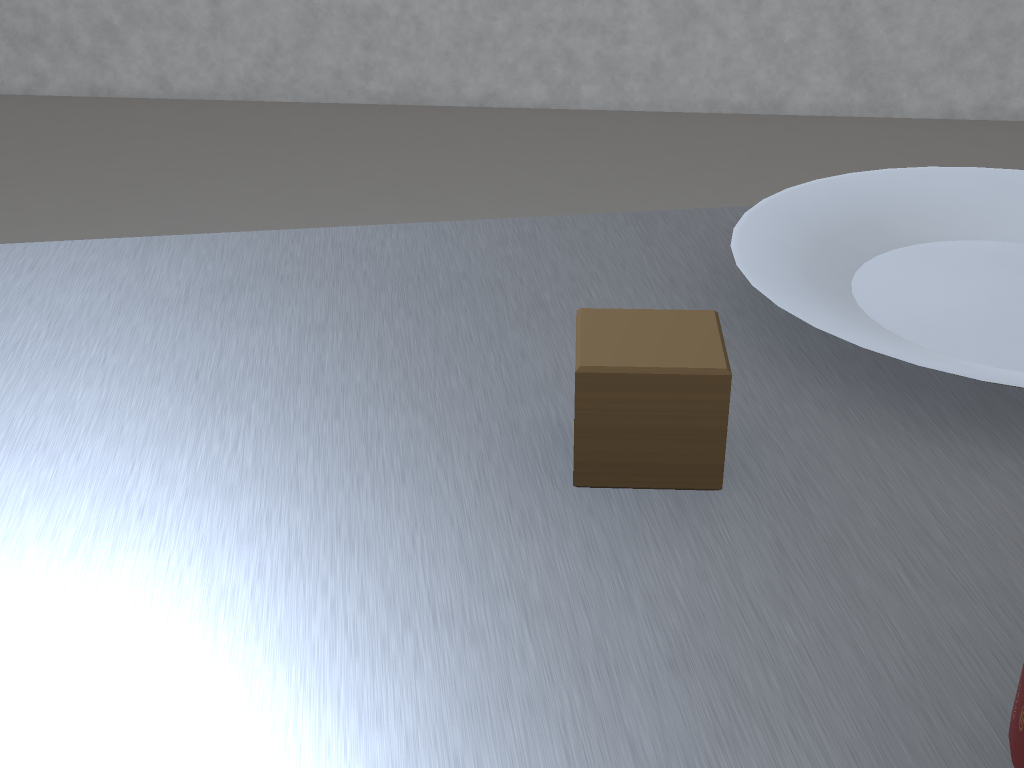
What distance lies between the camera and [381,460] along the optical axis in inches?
13.16

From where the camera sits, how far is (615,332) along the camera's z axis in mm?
322

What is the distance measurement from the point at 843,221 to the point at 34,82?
3.95 metres

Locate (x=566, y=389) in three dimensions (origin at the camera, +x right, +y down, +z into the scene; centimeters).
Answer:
(1.6, 0.2, 37.0)

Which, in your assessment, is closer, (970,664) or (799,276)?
(970,664)

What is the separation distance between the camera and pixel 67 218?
9.619ft

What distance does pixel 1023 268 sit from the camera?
441 millimetres

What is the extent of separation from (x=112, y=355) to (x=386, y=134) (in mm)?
3230

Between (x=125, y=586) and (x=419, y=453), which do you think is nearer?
(x=125, y=586)

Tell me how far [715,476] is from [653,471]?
16 mm

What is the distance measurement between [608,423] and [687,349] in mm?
28

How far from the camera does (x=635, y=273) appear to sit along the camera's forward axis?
1.475 ft

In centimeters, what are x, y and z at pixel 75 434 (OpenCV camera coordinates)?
(-12.4, 1.4, 34.8)

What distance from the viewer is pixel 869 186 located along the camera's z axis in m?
0.48

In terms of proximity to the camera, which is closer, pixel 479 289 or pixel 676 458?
pixel 676 458

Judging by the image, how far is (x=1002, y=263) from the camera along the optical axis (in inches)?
17.52

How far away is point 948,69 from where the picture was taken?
140.57 inches
